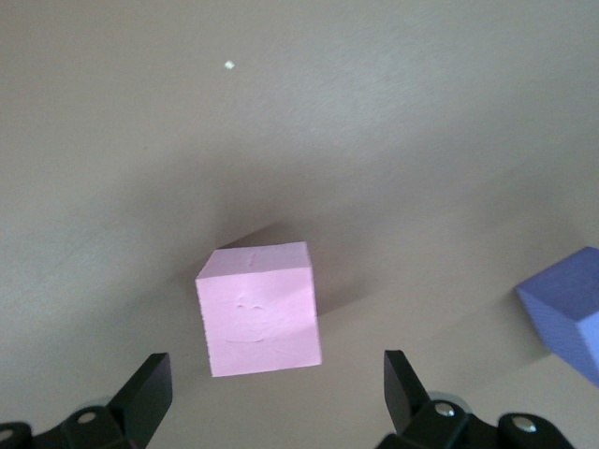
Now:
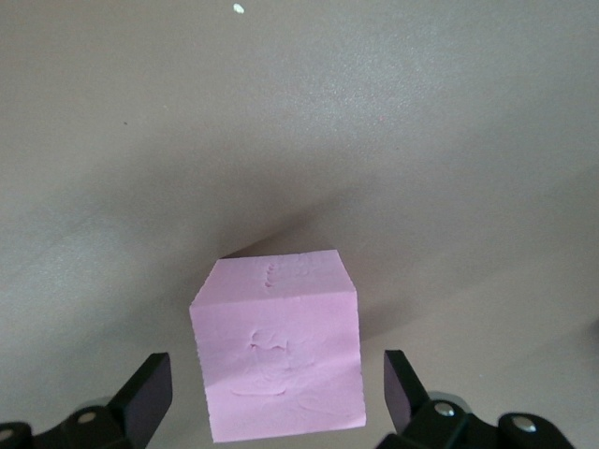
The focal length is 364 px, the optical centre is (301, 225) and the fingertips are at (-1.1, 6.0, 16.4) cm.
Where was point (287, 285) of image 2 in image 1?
[264, 265]
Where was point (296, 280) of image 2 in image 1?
[271, 261]
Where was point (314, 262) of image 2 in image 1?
[287, 250]
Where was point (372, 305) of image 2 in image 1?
[333, 284]
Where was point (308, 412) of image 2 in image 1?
[279, 354]
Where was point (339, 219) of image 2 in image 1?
[308, 218]
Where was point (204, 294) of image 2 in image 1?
[205, 271]
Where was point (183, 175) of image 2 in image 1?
[189, 186]
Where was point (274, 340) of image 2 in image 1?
[255, 302]
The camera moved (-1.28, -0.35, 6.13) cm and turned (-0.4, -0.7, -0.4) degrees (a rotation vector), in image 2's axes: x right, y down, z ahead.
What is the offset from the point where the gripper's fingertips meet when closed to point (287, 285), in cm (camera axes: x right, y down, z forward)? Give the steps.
Match in image 1: (264, 265)
Lens distortion: small
Corrected for the turn = (264, 265) rotated by (0.4, 0.7, 0.4) degrees = (268, 262)
Shift in y = 262 - 285 = -23 px
Pixels from centre = 262 - 225 = 37 px
Depth = (focal length × move down - pixels from centre × move ahead) / shift = (364 × (-0.35) - 37 × 6.13) / (-23) = (-127.4 - 226.81) / (-23) = -354.21 / (-23) = 15.4 cm
Right of the camera = (x - centre x) × depth / focal length = (287 - 301) × 15.4 / 364 = -0.6 cm
Down from the camera = (y - centre y) × depth / focal length = (285 - 225) × 15.4 / 364 = 2.5 cm
Offset = (right, down, depth) - fingertips = (-0.6, 2.5, 15.4) - (-1.1, 6.0, 16.4) = (0.5, -3.5, -1.0) cm
Would the fingertips close on that exact spot? no
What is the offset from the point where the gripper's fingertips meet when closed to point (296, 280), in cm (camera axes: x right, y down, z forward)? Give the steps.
Match in image 1: (271, 261)
Lens distortion: small
Corrected for the turn = (271, 261) rotated by (0.4, 0.7, 0.4) degrees = (275, 258)
Shift in y = 258 - 280 = -22 px
Pixels from centre = 258 - 225 = 33 px
Depth = (focal length × move down - pixels from centre × move ahead) / shift = (364 × (-0.35) - 33 × 6.13) / (-22) = (-127.4 - 202.29) / (-22) = -329.69 / (-22) = 15.0 cm
Right of the camera = (x - centre x) × depth / focal length = (296 - 301) × 15.0 / 364 = -0.2 cm
Down from the camera = (y - centre y) × depth / focal length = (280 - 225) × 15.0 / 364 = 2.3 cm
Offset = (right, down, depth) - fingertips = (-0.2, 2.3, 15.0) - (-1.1, 6.0, 16.4) = (0.9, -3.7, -1.4) cm
Would the fingertips close on that exact spot? no
